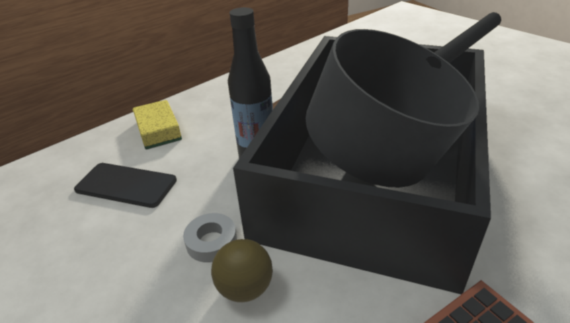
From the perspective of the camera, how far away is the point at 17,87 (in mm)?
832

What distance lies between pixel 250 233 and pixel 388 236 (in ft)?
0.56

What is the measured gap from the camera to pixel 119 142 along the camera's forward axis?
0.71 m

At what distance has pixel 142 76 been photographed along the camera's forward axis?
3.283 ft

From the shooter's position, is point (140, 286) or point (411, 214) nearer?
point (411, 214)

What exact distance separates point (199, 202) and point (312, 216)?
0.652ft

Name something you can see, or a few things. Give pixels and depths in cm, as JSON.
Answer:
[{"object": "phone", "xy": [126, 184], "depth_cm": 61.3}, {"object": "pot", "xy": [401, 86], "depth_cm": 54.5}, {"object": "bottle", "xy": [247, 80], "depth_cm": 55.0}, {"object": "ball", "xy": [242, 270], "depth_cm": 42.1}]

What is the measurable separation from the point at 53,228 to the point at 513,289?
576 mm

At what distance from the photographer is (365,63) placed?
53.1 cm

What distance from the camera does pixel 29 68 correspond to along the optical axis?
831mm

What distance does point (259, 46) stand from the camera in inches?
47.40

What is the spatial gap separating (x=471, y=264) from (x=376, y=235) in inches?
3.85

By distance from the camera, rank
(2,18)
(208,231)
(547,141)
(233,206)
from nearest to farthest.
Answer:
(208,231) → (233,206) → (547,141) → (2,18)

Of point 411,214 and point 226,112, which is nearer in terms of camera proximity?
point 411,214

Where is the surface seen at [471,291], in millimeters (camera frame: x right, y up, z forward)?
(198, -137, 442)

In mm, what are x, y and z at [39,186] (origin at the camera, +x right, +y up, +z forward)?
(-373, -37, 633)

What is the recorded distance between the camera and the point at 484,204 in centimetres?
39.4

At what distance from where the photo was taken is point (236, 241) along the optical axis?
0.45 meters
